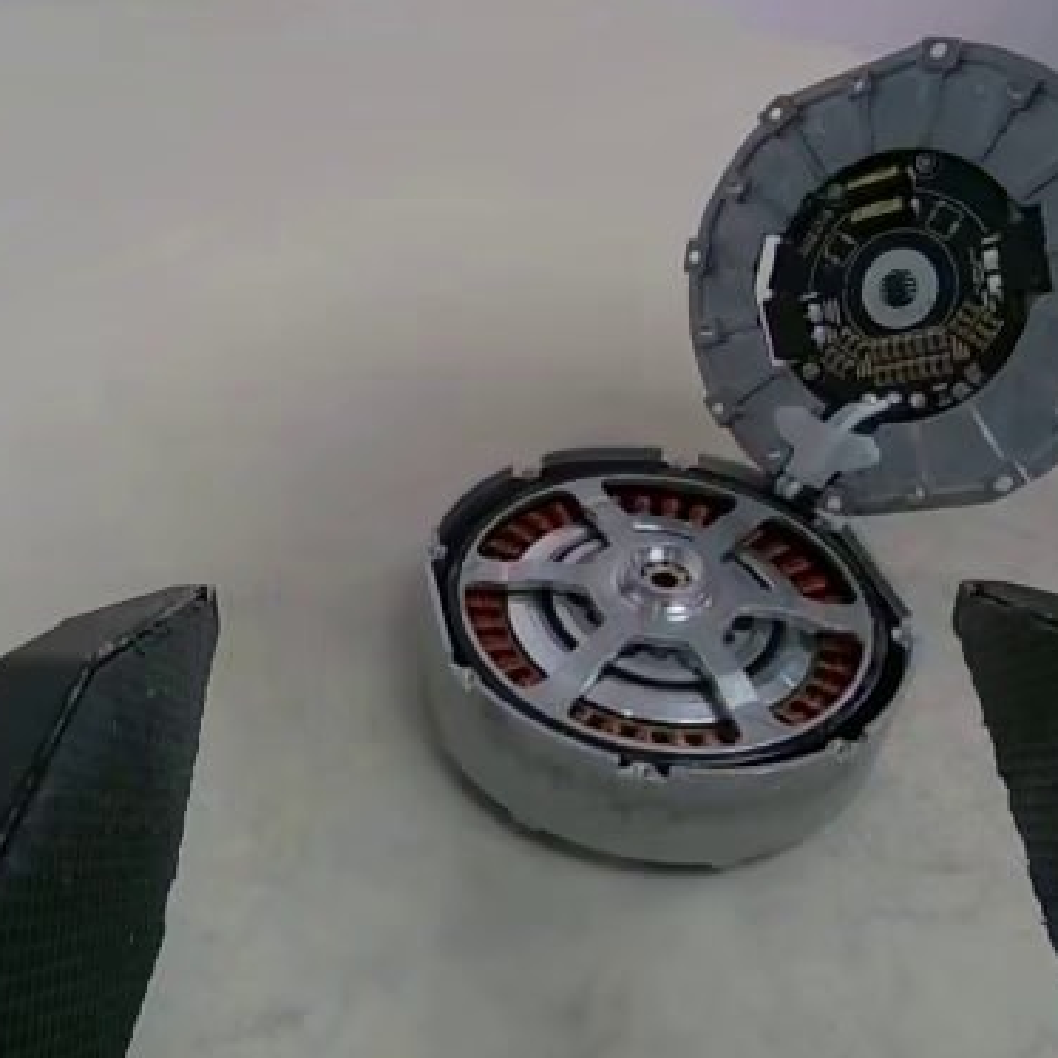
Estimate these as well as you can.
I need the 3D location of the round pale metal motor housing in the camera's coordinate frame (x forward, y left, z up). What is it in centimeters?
(18.9, -3.5, -2.3)
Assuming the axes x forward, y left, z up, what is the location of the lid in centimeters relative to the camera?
(19.3, -7.9, 4.4)
